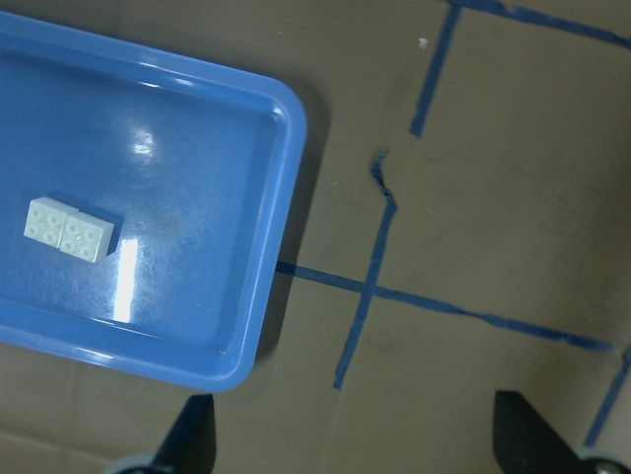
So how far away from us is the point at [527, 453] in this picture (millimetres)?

121

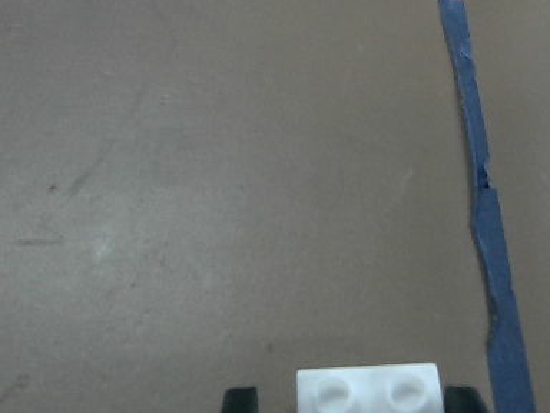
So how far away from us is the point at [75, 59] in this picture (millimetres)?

247

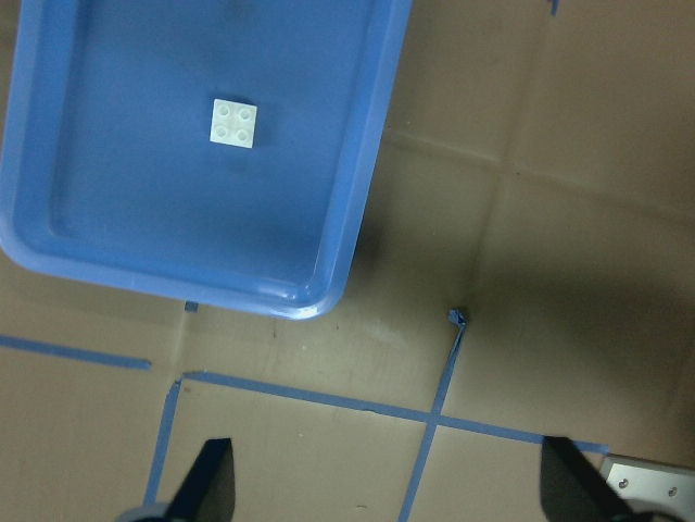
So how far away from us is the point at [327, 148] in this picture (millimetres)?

420

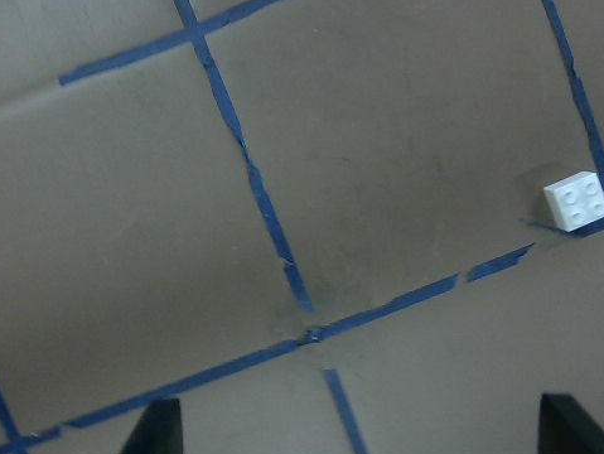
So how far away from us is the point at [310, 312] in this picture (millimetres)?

439

